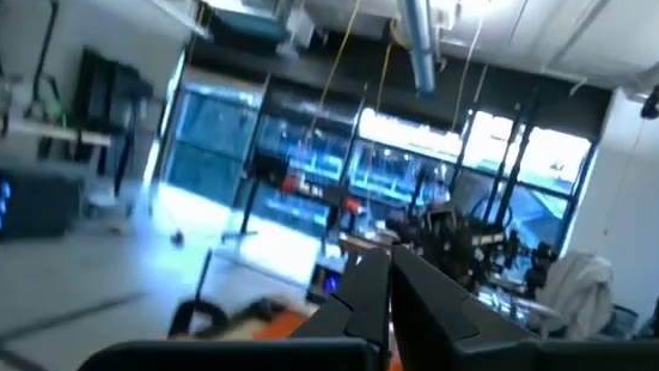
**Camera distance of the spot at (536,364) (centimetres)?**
3.5

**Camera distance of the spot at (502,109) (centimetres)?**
381.1

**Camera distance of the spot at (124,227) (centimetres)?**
403.4

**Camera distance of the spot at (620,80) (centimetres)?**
342.4

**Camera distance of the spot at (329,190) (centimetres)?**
419.8

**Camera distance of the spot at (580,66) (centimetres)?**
342.7

